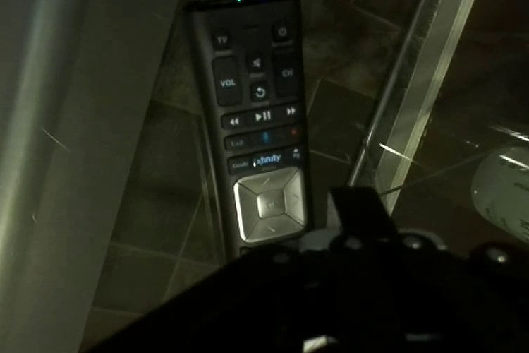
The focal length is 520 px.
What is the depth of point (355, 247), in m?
0.125
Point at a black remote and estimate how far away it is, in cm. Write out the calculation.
Position in the image: (245, 26)
Edges: (206, 129), (304, 116)
Size in the image = √((304 - 206)² + (129 - 116)²) = 99 px
Real size ≈ 4.4 cm
Depth = focal length · real size / size in the image = 520 · 4.4 / 99 = 23.1 cm
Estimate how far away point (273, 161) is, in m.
0.235
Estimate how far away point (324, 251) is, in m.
0.131
